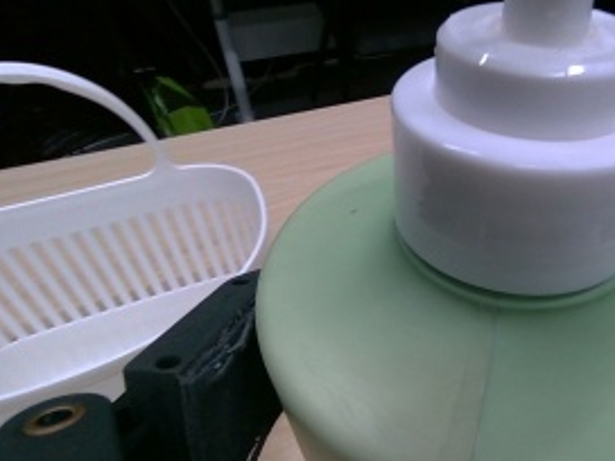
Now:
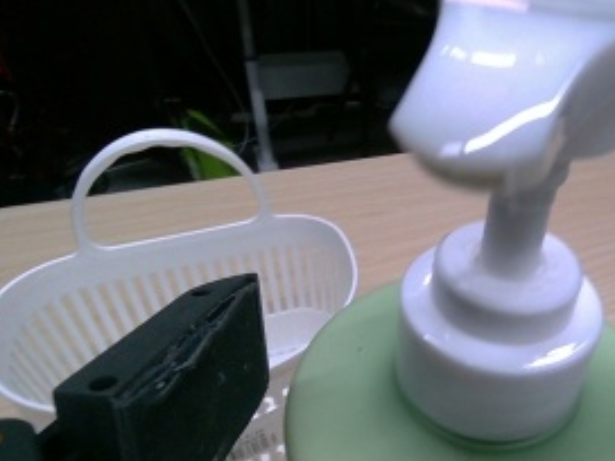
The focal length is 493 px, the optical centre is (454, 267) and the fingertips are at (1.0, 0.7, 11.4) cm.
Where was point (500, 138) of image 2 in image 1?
out of view
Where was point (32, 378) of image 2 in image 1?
out of view
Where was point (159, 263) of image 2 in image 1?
[41, 230]
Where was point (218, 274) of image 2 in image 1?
[121, 240]
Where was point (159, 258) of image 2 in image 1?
[40, 224]
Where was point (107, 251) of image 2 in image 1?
out of view
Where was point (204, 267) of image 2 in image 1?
[101, 233]
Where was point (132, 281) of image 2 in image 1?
[10, 253]
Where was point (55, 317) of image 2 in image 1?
out of view
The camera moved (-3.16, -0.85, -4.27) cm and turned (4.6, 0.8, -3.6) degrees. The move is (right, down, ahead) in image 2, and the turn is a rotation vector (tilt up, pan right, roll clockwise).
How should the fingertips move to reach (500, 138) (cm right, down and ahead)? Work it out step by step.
Match in image 1: out of view, so can't triangulate
Depth by eye: about 6.5 cm
Right of the camera = (x - centre x) * depth / focal length = (500 - 454) * 6.5 / 493 = 0.6 cm
Down from the camera = (y - centre y) * depth / focal length = (138 - 267) * 6.5 / 493 = -1.7 cm
From the fingertips = (right, down, depth) - fingertips = (0.6, -1.7, 6.5) - (1.0, 0.7, 11.4) = (-0.4, -2.4, -4.9) cm
Between the fingers? no
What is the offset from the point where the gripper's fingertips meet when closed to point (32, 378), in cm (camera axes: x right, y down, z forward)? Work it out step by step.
Match in image 1: out of view, so can't triangulate
Depth by eye: about 22.0 cm
Right of the camera: about -19.1 cm
Down from the camera: about 5.0 cm
From the fingertips = (right, down, depth) - fingertips = (-19.1, 5.0, 22.0) - (1.0, 0.7, 11.4) = (-20.1, 4.3, 10.6) cm
Between the fingers? no
